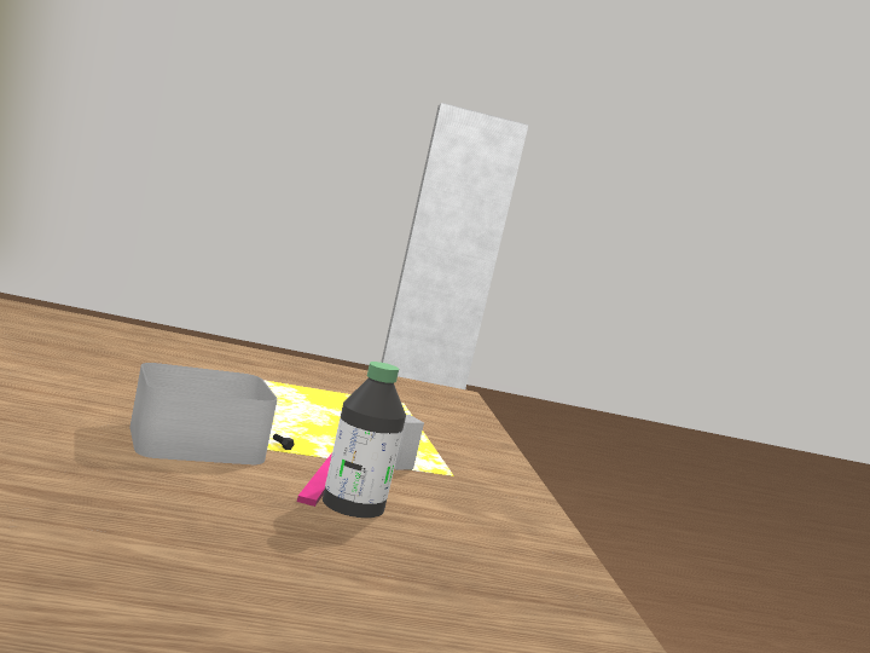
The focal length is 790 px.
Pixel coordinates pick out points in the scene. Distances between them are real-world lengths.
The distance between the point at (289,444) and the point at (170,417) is 6.3 in.
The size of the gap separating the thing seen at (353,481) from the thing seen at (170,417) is 3.5 in.
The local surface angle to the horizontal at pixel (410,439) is 89°.
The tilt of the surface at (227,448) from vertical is 0°.
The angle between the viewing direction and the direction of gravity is 82°.
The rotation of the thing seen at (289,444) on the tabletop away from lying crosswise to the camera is 41°.
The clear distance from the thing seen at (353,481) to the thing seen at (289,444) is 4.6 in.
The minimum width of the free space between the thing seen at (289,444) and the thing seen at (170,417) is 0.9 in.
